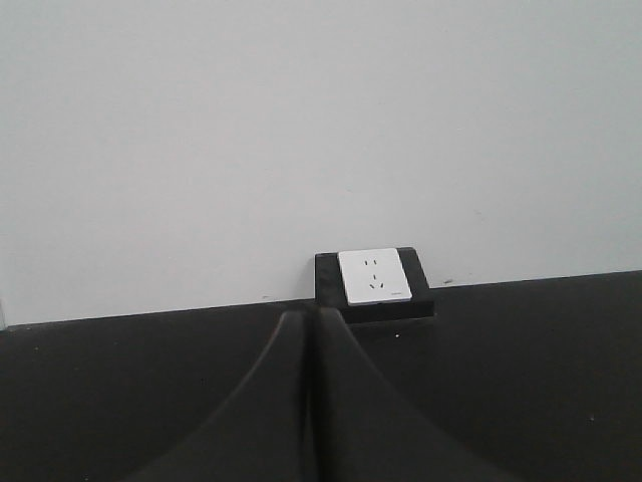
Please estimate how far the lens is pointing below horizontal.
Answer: 17°
